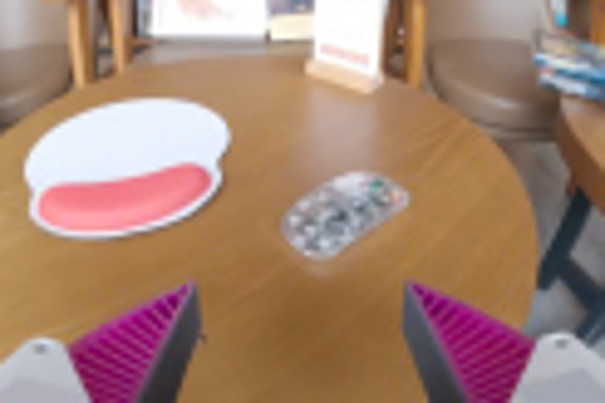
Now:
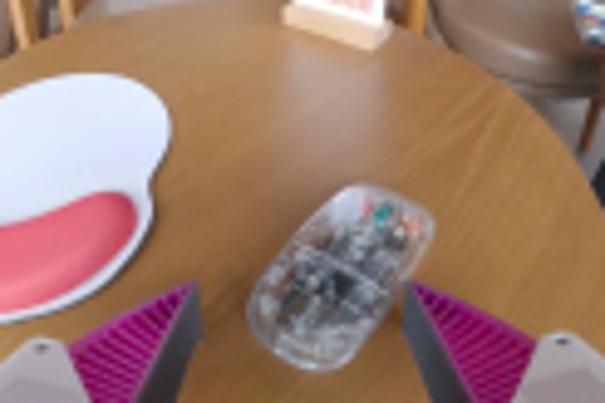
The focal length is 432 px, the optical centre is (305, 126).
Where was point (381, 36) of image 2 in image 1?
[376, 83]
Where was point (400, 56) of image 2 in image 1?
[389, 97]
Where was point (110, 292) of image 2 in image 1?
[192, 219]
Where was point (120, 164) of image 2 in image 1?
[194, 150]
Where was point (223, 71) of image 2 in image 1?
[264, 102]
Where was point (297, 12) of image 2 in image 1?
[316, 65]
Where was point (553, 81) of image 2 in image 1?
[525, 125]
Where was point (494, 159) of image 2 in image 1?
[447, 158]
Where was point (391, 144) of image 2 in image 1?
[376, 148]
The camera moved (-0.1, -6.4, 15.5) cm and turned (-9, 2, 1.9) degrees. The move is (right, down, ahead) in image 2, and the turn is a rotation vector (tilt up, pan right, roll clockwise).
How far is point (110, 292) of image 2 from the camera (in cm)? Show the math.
In image 1: (192, 219)
Lens distortion: too large to triangulate
Estimated depth ≈ 20.6 cm
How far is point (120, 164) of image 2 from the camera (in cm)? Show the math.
In image 1: (194, 150)
Lens distortion: too large to triangulate
Estimated depth ≈ 27.9 cm
